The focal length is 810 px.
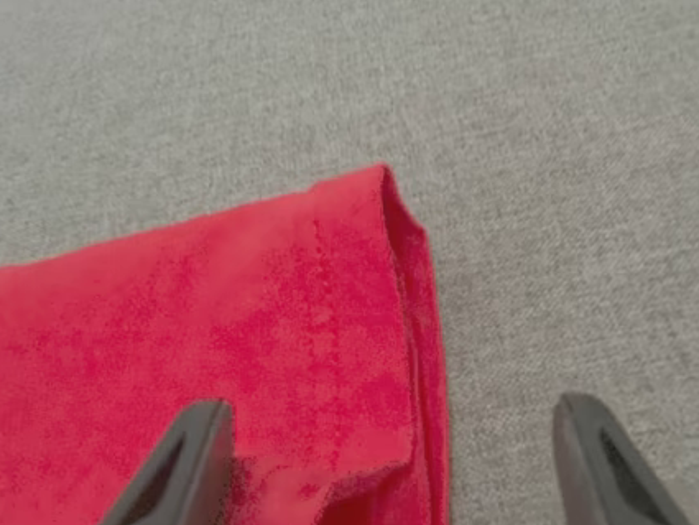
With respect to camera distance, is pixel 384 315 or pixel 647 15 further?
pixel 647 15

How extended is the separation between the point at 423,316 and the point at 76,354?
6.4 centimetres

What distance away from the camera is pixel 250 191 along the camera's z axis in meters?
0.187

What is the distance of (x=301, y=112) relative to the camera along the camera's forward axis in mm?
204

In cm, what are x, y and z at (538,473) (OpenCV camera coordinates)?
(3.0, 3.3, 12.2)

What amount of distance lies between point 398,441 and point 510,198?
63mm

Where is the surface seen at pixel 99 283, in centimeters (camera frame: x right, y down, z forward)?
(-4.7, 0.4, 15.9)

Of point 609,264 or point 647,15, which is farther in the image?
point 647,15

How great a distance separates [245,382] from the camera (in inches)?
5.39

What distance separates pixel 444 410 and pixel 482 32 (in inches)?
4.52

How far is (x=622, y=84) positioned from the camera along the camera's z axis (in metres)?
0.181

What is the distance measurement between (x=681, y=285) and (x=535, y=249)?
0.028 meters

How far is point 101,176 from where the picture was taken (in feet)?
0.674

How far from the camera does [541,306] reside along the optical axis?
14.4 centimetres

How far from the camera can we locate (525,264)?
0.151 meters

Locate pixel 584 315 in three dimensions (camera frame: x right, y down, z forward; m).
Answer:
(0.042, 0.009, 0.140)

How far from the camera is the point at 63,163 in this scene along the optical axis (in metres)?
0.214

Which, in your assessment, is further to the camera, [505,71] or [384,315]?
[505,71]

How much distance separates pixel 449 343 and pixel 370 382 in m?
0.020

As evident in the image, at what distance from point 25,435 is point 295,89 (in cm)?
10.8

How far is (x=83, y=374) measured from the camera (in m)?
0.149
